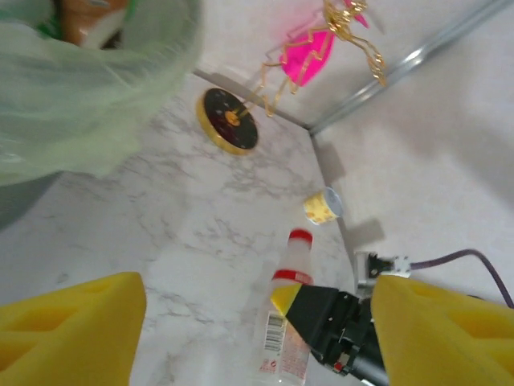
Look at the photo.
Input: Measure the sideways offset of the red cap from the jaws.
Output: Right: 48 millimetres
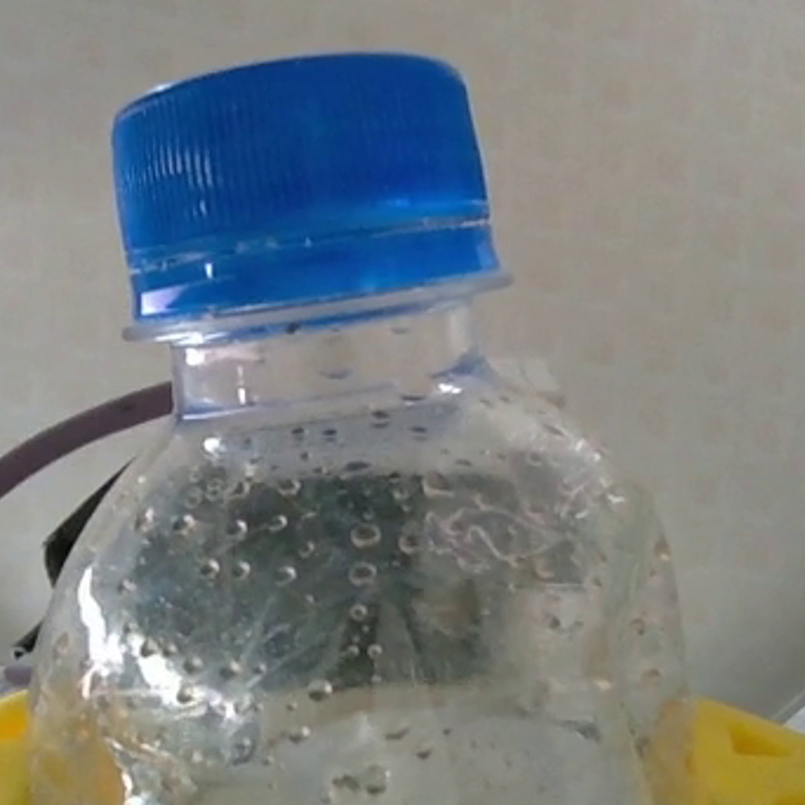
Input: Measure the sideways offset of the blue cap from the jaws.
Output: Left: 8 millimetres
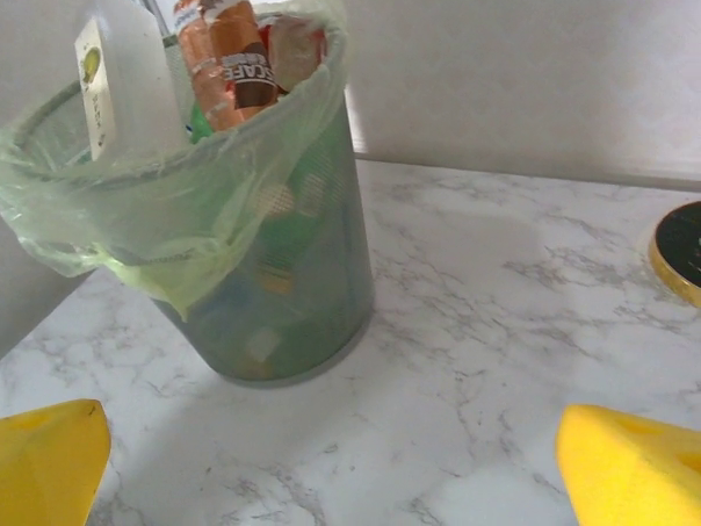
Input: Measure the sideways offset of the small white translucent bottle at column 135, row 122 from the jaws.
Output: Left: 144 millimetres
